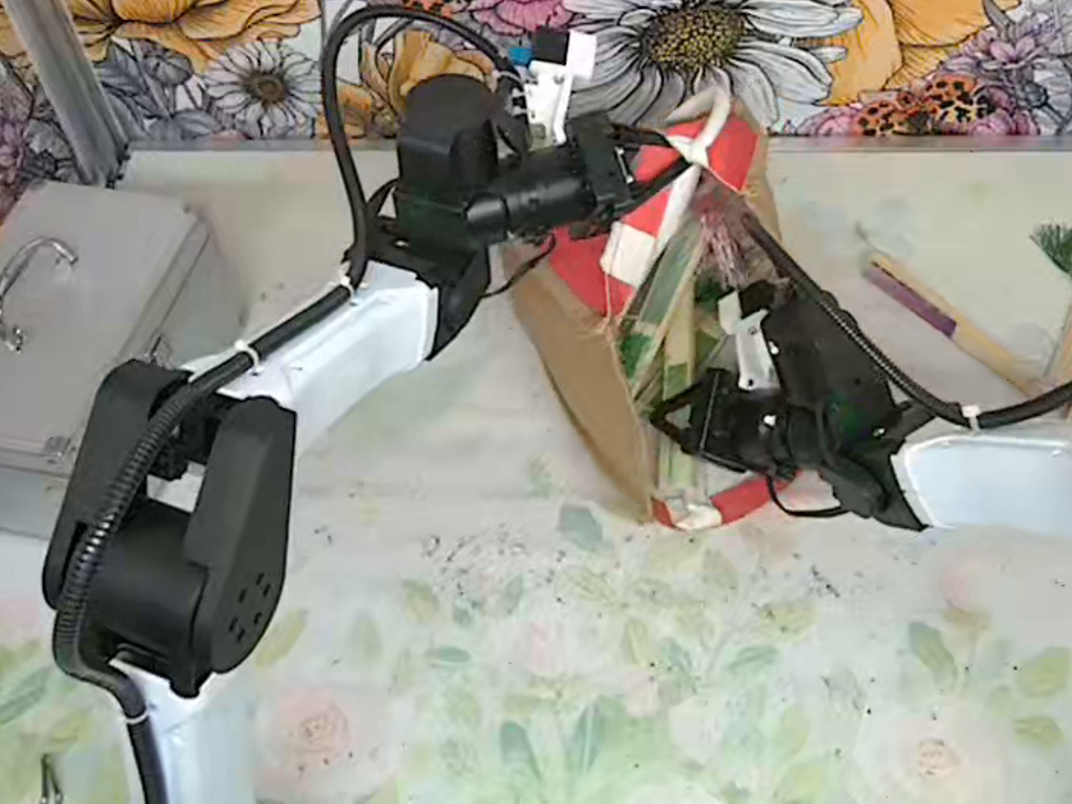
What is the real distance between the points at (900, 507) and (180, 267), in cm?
59.8
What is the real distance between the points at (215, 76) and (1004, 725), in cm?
94.7
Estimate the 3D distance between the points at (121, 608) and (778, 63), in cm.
85.7
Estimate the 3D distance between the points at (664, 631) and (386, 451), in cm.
28.6
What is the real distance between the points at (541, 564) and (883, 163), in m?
0.604
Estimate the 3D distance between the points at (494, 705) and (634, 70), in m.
0.637
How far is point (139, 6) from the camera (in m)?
1.140
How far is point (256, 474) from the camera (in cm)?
51.7
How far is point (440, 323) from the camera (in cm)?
71.9
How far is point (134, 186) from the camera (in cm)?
120.9
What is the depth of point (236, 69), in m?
1.194
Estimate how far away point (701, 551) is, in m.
0.946
